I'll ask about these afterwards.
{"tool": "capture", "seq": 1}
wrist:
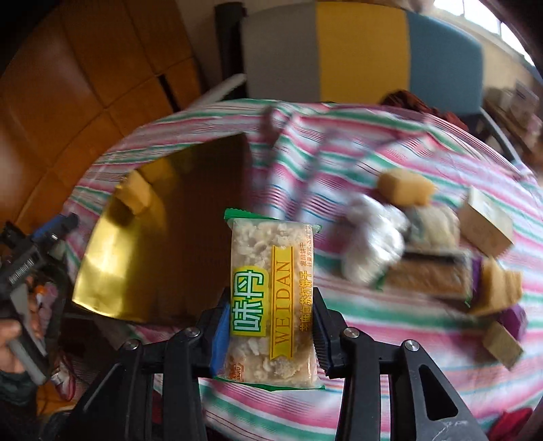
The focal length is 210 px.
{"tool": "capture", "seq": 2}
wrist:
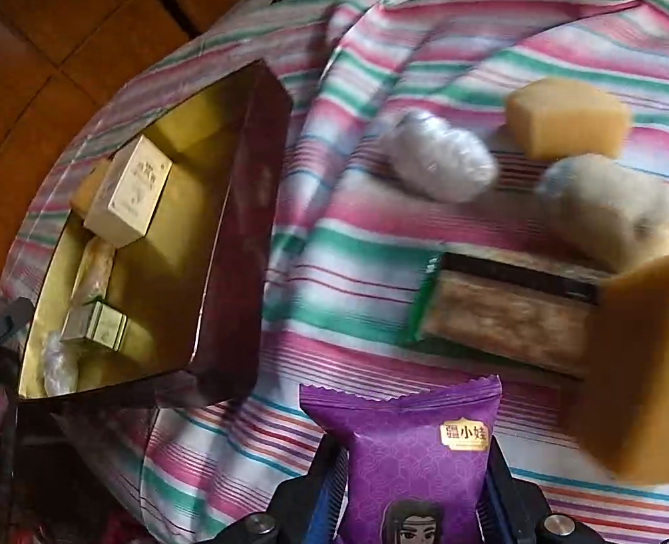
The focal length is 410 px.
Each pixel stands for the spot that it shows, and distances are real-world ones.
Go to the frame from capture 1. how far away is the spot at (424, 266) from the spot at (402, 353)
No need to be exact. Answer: 15 centimeters
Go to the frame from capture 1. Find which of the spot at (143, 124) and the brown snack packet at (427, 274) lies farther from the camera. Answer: the spot at (143, 124)
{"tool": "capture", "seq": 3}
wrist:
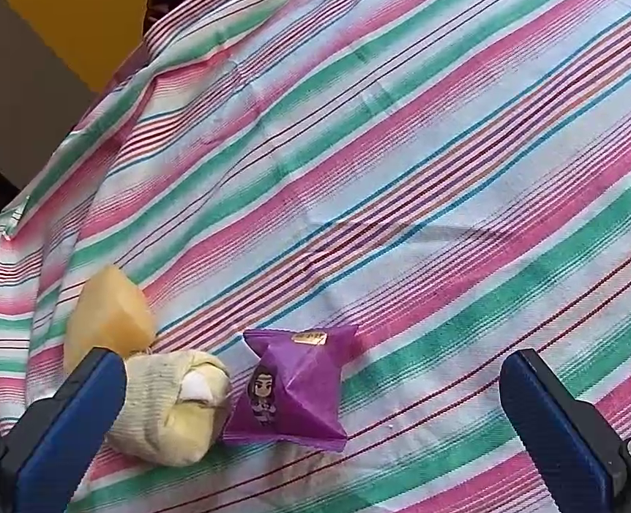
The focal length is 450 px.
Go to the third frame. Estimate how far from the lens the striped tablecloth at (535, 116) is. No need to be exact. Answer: 19 centimeters
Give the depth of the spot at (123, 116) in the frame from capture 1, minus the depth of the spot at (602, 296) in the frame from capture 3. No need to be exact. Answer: 58 centimeters
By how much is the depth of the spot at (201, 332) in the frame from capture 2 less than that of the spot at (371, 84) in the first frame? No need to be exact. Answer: 42 centimeters
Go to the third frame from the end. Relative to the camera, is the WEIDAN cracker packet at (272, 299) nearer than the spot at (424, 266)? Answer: yes
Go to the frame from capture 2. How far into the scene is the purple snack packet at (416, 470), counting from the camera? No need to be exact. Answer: 8 centimeters
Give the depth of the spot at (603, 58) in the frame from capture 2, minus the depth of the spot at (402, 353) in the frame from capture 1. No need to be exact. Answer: 17 centimeters
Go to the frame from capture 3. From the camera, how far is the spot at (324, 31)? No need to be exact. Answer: 30 centimeters
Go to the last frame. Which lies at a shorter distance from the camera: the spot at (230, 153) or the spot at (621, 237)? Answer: the spot at (621, 237)
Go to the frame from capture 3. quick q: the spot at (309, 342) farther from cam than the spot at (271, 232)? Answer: no
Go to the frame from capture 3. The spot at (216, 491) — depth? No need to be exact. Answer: 20 centimeters
